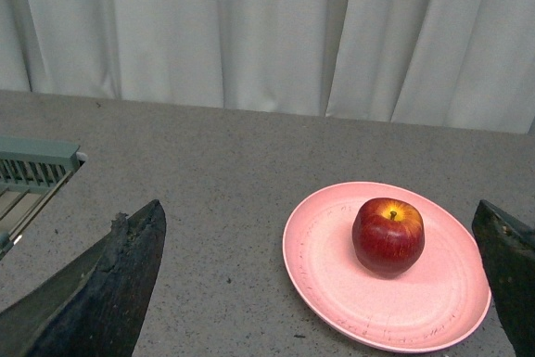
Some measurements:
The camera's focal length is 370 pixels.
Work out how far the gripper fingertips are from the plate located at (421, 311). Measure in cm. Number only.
34.5
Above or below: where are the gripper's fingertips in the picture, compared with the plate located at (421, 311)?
above
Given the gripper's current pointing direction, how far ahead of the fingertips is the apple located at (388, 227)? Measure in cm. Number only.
20.6
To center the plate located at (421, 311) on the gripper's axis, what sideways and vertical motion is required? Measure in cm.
right by 13.5; down by 27.2
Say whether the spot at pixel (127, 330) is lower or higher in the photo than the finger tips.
lower
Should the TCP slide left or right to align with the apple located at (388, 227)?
right
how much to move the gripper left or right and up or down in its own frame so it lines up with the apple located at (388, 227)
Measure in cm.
right by 10.0; down by 19.6
